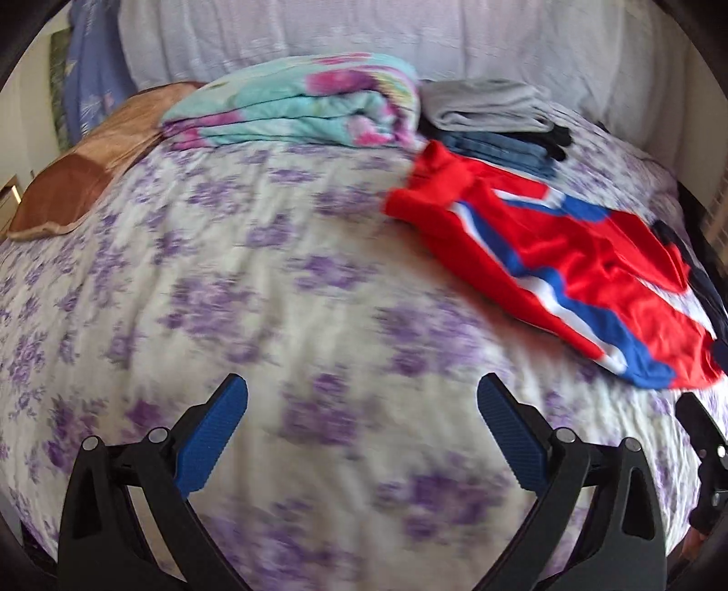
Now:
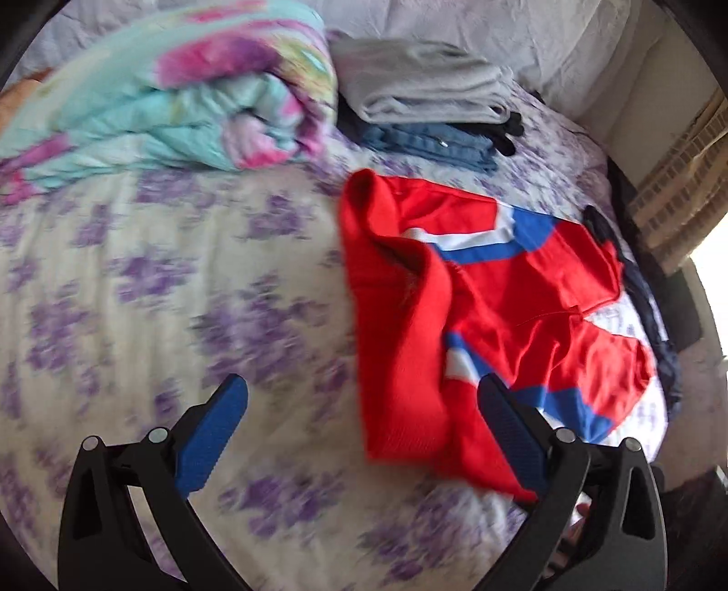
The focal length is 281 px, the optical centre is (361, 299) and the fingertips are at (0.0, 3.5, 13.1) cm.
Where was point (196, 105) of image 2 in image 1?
[330, 106]
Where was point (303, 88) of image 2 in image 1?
[393, 99]
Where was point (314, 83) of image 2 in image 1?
[400, 97]
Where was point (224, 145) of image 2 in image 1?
[347, 130]
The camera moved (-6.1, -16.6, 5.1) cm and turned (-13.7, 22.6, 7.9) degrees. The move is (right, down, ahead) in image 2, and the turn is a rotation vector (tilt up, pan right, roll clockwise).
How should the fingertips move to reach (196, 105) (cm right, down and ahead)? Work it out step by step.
Same point in image 1: (330, 106)
Lens distortion: too large to triangulate
Depth by eye ≈ 15.6 cm
Right of the camera ≈ -13.4 cm
Down from the camera ≈ -15.7 cm
Offset = (right, down, depth) - fingertips = (-13.4, -15.7, 15.6) - (0.0, 3.5, 13.1) = (-13.4, -19.2, 2.5) cm
Would the fingertips close on that exact spot? no
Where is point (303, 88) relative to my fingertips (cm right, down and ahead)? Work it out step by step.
Same point in image 1: (393, 99)
Lens distortion: too large to triangulate
Depth by eye ≈ 17.2 cm
Right of the camera ≈ -4.6 cm
Down from the camera ≈ -16.6 cm
Offset = (right, down, depth) - fingertips = (-4.6, -16.6, 17.2) - (0.0, 3.5, 13.1) = (-4.6, -20.1, 4.1) cm
Would the fingertips close on that exact spot? no
